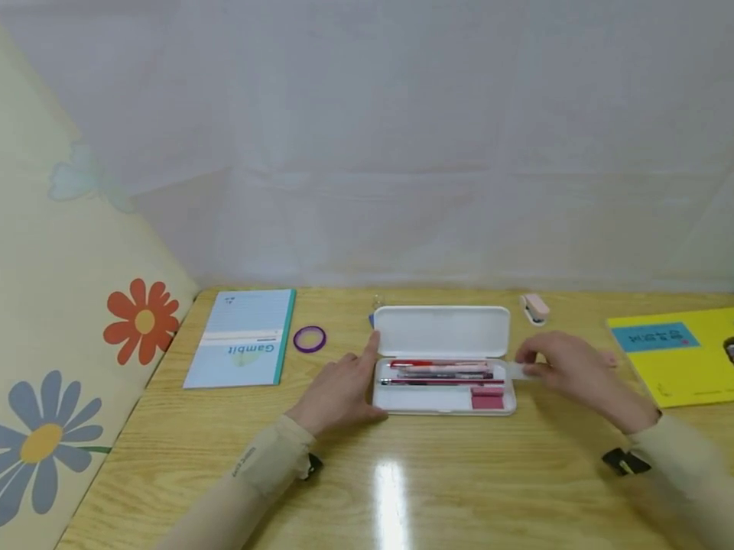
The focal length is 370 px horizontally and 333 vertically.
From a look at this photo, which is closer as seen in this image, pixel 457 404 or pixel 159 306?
pixel 457 404

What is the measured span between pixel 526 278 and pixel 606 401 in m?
0.295

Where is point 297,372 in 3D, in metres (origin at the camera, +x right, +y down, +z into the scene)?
(-0.108, 0.168, 0.589)

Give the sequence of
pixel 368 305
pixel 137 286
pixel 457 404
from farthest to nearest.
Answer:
pixel 368 305
pixel 137 286
pixel 457 404

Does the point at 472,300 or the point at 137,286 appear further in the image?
the point at 472,300

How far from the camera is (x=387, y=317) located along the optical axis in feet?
1.845

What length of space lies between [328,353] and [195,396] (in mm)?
207

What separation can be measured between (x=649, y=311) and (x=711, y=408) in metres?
0.180

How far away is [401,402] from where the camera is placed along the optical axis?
0.530 meters

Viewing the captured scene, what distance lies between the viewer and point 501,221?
0.559 m

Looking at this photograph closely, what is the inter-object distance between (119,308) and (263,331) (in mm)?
207

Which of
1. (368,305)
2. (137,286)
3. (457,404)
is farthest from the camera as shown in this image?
(368,305)

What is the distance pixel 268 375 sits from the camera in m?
0.581

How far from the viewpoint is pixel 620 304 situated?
24.64 inches

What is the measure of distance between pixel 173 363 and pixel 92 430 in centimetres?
13.9

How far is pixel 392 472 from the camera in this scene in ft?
1.559

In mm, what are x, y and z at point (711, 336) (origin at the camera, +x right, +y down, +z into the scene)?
(546, 108, 561)

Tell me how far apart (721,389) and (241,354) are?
0.717m

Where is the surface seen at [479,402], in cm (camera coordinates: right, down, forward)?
(16.3, 20.1, 52.6)

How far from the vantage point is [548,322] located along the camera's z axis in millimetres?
620

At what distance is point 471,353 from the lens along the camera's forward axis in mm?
573

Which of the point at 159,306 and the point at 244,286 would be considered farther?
the point at 244,286

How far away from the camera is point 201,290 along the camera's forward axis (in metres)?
0.711
